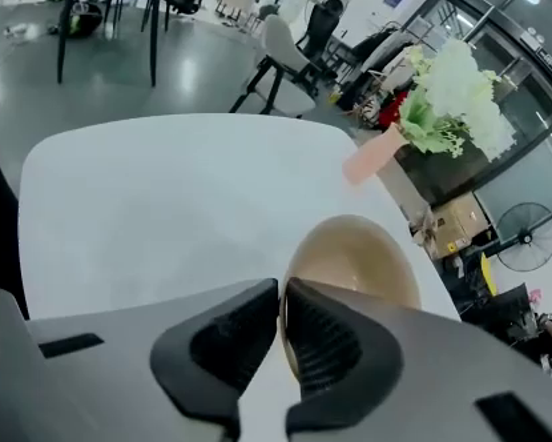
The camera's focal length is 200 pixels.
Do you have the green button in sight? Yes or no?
No
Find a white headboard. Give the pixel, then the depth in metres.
I'd need a view that shows the white headboard, and this one doesn't.
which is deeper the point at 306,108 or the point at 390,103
The point at 390,103 is further.
